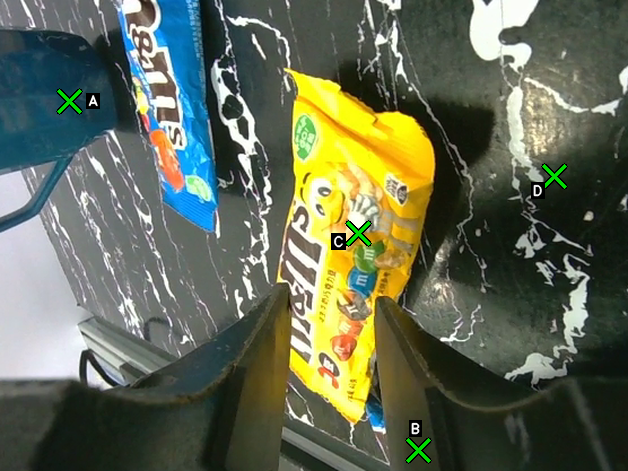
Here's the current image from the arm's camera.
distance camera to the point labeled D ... 4.4 inches
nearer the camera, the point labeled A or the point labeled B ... The point labeled B
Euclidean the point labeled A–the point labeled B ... 10.8 inches
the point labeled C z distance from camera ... 5.8 inches
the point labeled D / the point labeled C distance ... 2.4 inches
